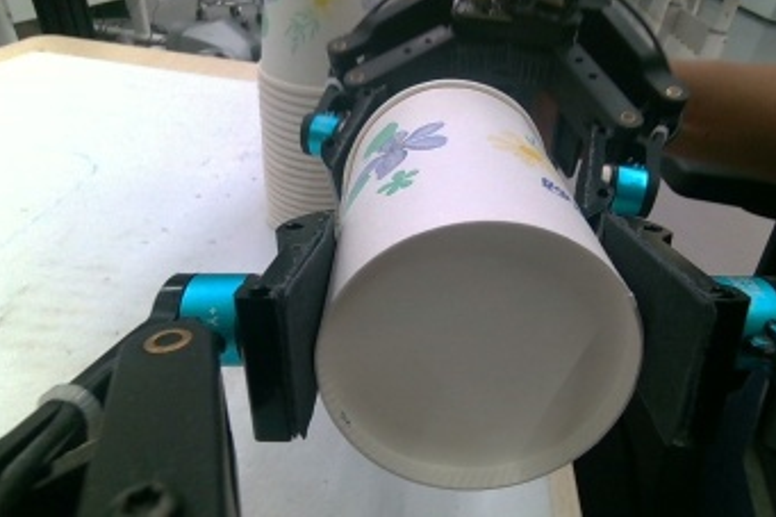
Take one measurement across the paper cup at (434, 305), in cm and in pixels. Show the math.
True size ≈ 5.2 cm
Edges: (319, 373), (583, 220)
Size in the image = √((583 - 319)² + (373 - 220)²) = 305 px
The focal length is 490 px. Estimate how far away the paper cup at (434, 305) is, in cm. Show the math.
Distance from the camera = focal length · true size / size in the image = 490 · 5.2 / 305 = 8.4 cm
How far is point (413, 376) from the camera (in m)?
0.083
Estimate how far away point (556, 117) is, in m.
0.191
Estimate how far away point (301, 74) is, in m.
0.249
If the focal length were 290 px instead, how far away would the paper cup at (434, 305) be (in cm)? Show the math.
Distance from the camera = focal length · true size / size in the image = 290 · 5.2 / 305 = 4.9 cm
